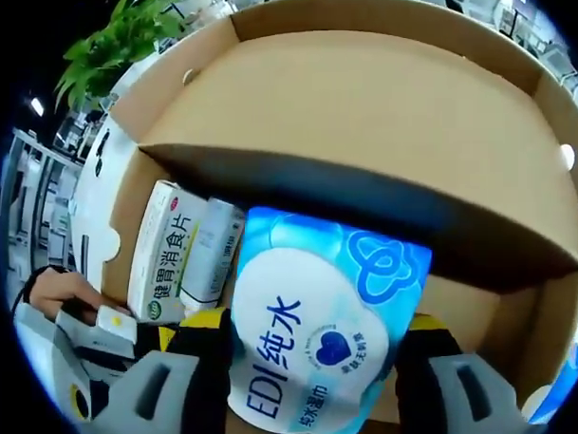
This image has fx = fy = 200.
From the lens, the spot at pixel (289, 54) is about 9.8 cm away.
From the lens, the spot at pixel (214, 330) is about 7.7 cm away.
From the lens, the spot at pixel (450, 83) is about 6.0 cm away.
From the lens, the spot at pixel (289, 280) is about 7.5 cm away.
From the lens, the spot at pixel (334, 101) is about 6.8 cm away.
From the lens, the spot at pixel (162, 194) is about 11.9 cm away.
